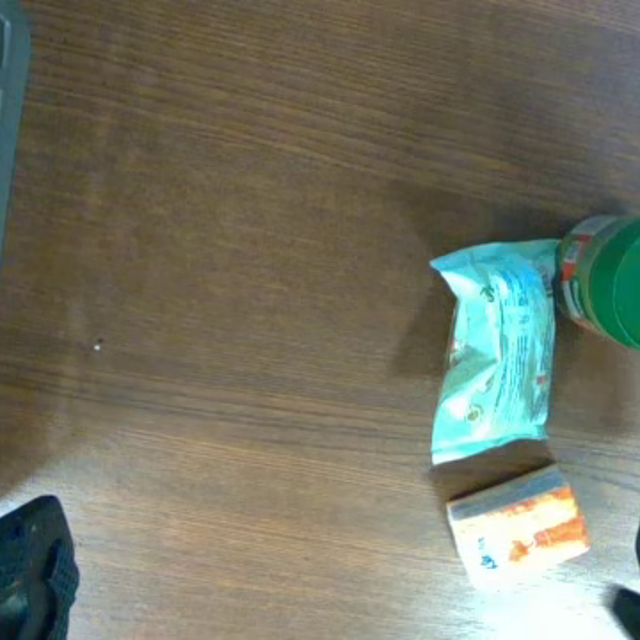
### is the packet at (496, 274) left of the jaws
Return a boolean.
false

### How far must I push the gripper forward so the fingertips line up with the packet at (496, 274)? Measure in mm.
The packet at (496, 274): 207 millimeters.

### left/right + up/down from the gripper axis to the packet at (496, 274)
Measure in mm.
Shift 71 millimeters right and 37 millimeters down.

